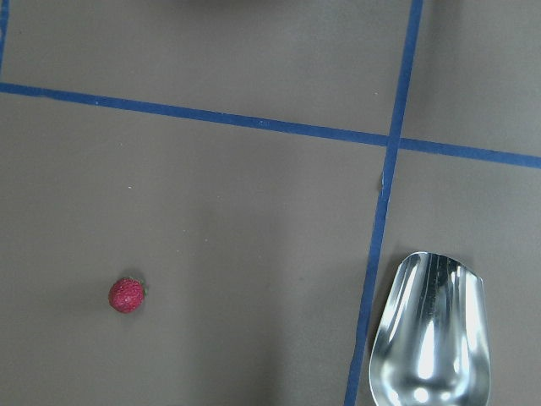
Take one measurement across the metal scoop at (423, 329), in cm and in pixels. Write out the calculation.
Actual size ~ 9.1 cm
Edge pixels: (379, 329), (487, 329)
Size in the image = 487 - 379 = 108 px
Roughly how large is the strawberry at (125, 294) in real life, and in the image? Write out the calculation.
Actual size ~ 3.0 cm
Edge pixels: (112, 287), (141, 302)
Size in the image = sqrt((141 - 112)**2 + (302 - 287)**2) = 33 px
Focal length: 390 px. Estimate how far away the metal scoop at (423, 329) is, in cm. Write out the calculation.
Depth = focal length * actual size / size in the image = 390 * 9.1 / 108 = 32.9 cm
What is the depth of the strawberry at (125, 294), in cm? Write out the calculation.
Depth = focal length * actual size / size in the image = 390 * 3.0 / 33 = 35.5 cm
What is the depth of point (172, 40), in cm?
37.6
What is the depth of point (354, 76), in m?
0.359
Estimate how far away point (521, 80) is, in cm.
34.4
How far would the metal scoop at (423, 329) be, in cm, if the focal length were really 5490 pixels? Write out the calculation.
Depth = focal length * actual size / size in the image = 5490 * 9.1 / 108 = 462.6 cm
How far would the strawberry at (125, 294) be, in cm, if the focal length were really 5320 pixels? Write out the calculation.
Depth = focal length * actual size / size in the image = 5320 * 3.0 / 33 = 483.6 cm
